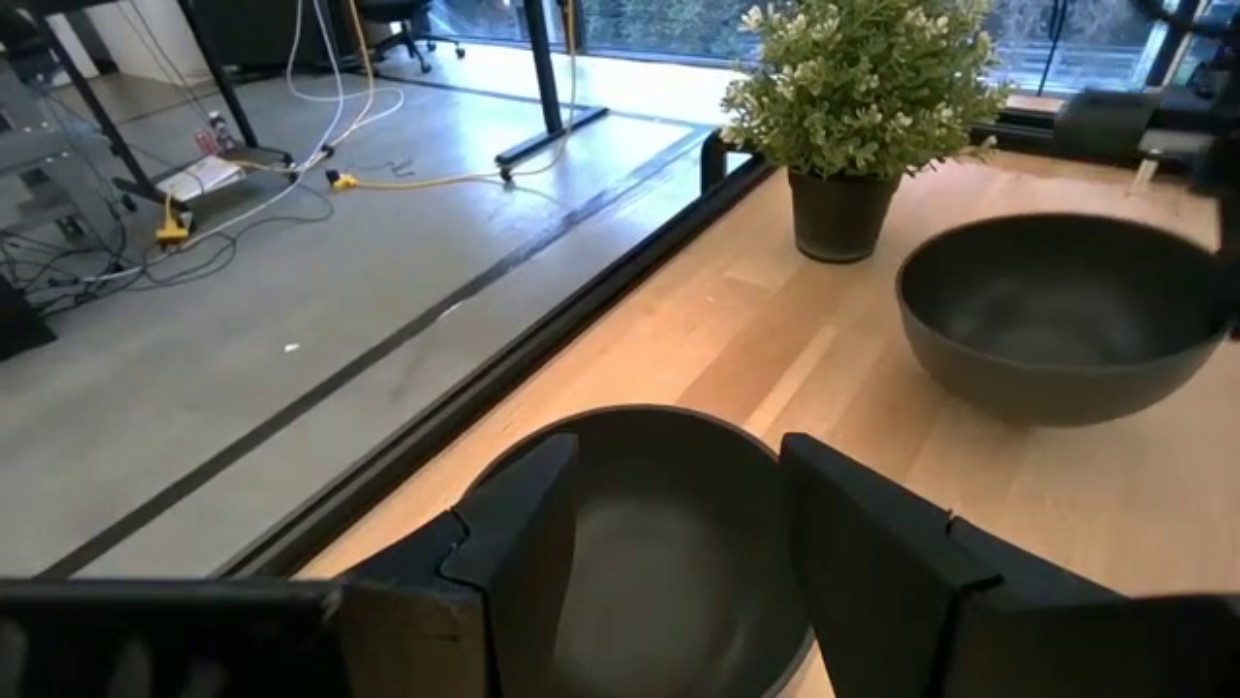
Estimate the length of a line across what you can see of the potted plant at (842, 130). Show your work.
True size ≈ 16.5 cm
Edges: (723, 130), (969, 130)
Apparent size = 969 - 723 = 246 px
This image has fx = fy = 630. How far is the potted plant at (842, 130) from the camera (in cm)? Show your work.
Distance from the camera = focal length · true size / apparent size = 630 · 16.5 / 246 = 42.3 cm
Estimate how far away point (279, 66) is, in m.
4.161
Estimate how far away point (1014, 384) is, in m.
0.304
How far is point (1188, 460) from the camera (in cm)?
34.5
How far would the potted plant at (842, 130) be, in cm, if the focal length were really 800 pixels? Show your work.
Distance from the camera = focal length · true size / apparent size = 800 · 16.5 / 246 = 53.7 cm
